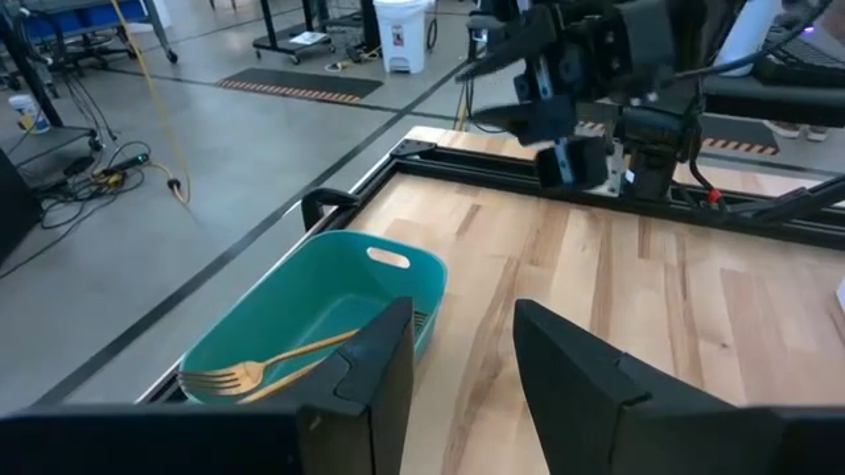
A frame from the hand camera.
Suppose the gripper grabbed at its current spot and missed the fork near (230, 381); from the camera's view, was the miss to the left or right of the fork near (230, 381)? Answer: right
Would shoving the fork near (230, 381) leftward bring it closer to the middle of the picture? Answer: no
